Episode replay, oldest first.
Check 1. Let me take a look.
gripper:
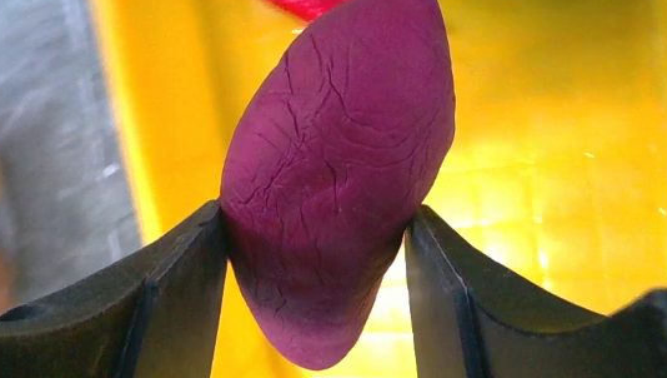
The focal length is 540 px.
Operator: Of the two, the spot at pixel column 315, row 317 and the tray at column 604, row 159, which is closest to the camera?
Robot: the spot at pixel column 315, row 317
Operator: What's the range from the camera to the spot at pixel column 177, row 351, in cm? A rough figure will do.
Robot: 10 centimetres
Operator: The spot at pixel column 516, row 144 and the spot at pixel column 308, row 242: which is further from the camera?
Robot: the spot at pixel column 516, row 144
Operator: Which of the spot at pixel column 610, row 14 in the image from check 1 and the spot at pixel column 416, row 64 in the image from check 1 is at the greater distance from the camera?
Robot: the spot at pixel column 610, row 14 in the image from check 1
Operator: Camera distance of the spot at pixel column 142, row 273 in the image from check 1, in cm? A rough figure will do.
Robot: 9 centimetres
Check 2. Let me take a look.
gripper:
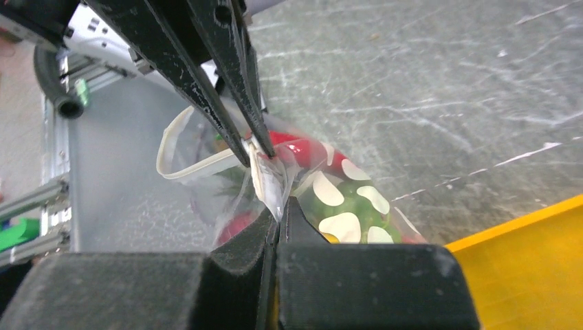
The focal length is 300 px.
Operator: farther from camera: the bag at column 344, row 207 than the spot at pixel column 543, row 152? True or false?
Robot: false
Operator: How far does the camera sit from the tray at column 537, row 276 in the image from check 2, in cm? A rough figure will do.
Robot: 42 centimetres
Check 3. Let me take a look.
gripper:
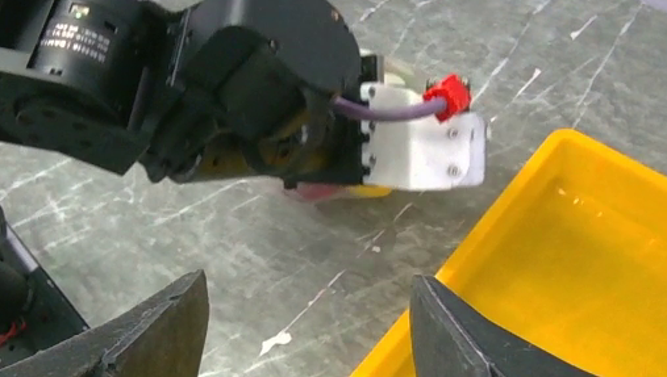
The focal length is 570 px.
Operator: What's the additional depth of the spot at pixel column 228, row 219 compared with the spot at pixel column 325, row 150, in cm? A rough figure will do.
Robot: 27 centimetres
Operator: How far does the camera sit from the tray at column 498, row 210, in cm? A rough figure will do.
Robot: 50 centimetres
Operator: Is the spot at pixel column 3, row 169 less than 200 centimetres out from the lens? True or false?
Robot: true
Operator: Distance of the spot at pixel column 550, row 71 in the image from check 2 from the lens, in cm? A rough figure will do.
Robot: 49 centimetres
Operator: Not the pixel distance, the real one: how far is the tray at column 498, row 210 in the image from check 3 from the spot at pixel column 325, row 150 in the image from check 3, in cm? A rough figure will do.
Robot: 23 centimetres
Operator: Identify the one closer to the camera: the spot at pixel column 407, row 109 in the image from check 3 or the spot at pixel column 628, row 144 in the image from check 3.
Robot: the spot at pixel column 407, row 109 in the image from check 3
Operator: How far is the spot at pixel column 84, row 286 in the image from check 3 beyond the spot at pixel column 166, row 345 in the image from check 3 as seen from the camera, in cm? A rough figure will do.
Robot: 49 centimetres
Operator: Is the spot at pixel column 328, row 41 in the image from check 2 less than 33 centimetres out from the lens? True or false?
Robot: false
